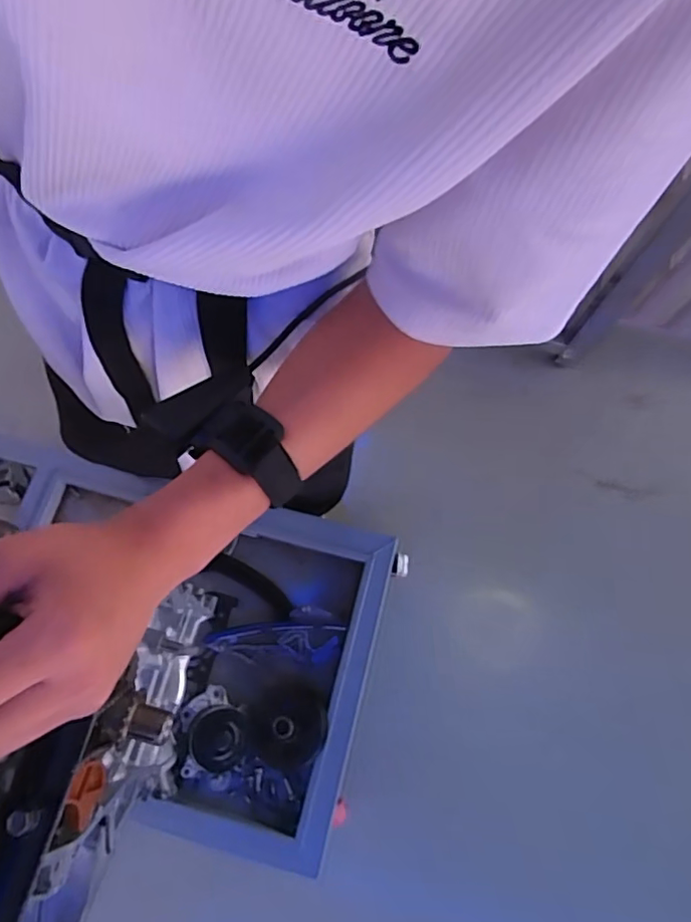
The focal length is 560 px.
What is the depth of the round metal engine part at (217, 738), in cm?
100.8
